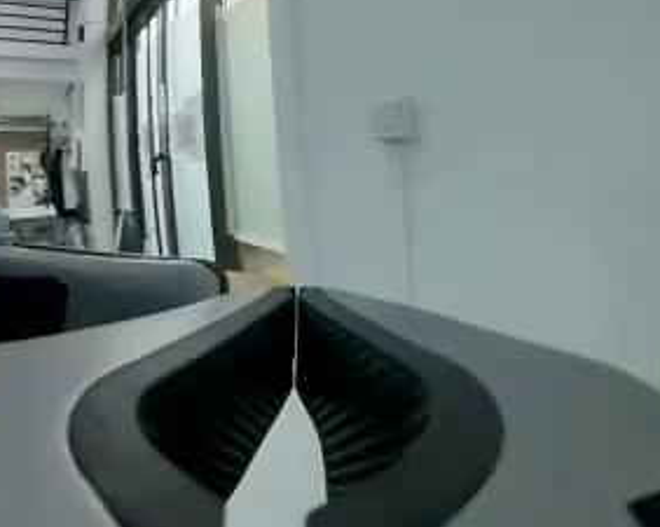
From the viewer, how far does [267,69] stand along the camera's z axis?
142.0 centimetres

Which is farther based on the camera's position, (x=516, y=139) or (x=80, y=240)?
(x=80, y=240)

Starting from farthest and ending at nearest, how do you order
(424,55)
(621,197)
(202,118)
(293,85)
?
(202,118) > (293,85) > (424,55) > (621,197)

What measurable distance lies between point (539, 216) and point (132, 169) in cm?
334.8

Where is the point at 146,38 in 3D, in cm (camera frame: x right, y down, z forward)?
(-156.1, -176.1, 229.1)

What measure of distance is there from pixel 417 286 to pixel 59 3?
19.834 ft

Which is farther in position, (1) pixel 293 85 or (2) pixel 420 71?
(1) pixel 293 85

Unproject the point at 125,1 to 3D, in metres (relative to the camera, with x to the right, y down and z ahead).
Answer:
(-2.170, -2.539, 2.595)

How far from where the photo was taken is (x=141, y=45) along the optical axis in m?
2.51

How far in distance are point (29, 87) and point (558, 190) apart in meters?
6.29

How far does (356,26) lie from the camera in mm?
664

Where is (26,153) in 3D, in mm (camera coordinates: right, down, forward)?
(-4750, -1307, 4302)

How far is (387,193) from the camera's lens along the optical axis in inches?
29.87

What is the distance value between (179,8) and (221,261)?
1765mm

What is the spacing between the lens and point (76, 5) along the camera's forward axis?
11.490 ft

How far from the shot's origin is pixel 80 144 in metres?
3.31

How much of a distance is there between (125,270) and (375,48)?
72.9cm

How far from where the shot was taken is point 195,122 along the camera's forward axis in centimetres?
195.8

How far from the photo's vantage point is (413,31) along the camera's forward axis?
1.917 feet

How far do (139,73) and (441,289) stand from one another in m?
3.21

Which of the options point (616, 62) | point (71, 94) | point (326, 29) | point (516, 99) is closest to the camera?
point (616, 62)

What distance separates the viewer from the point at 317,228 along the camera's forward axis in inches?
37.04

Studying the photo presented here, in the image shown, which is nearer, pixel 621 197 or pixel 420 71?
pixel 621 197
